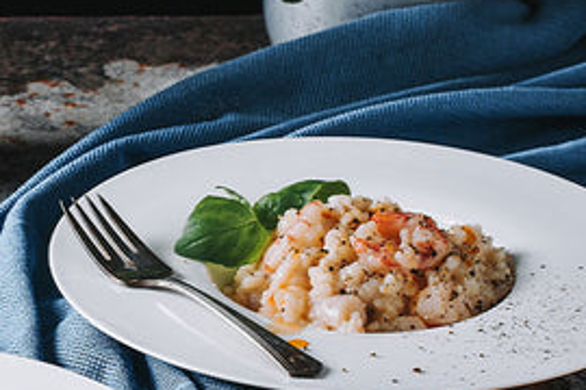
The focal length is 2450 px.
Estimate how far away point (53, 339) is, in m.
1.181
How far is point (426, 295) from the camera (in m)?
1.158
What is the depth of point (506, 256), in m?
1.203
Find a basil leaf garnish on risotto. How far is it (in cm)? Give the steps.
Pixel: (244, 222)
Endpoints: (174, 250), (341, 180)
Apparent size = sqrt((341 - 174)**2 + (250 - 180)**2) = 181 px
Actual size ~ 8.9 cm
Depth = focal length * actual size / apparent size = 2450 * 8.9 / 181 = 120.5 cm
